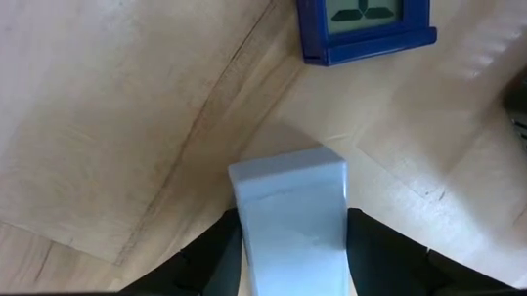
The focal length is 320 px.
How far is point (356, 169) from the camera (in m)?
0.115
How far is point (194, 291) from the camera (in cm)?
5.9
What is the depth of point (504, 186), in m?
0.137
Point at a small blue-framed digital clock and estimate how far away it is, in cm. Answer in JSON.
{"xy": [353, 29], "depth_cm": 8.3}
